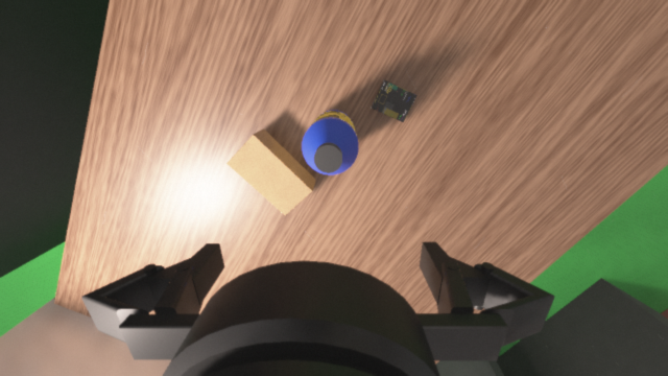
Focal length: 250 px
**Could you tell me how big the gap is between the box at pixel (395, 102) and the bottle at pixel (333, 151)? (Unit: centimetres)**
Roughly 3.6 centimeters

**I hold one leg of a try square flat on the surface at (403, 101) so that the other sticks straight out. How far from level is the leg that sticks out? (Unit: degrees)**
Roughly 90 deg

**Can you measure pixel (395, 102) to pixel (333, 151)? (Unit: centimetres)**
Roughly 18.3 centimeters

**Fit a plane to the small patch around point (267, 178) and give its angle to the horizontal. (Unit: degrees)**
Roughly 0 deg

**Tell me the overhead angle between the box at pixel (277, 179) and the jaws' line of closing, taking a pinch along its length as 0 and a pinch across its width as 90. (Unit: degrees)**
Roughly 48 deg

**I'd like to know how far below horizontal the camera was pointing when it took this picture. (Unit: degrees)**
Roughly 68 deg

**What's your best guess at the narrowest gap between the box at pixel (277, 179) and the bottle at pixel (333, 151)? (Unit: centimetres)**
Roughly 4.7 centimeters

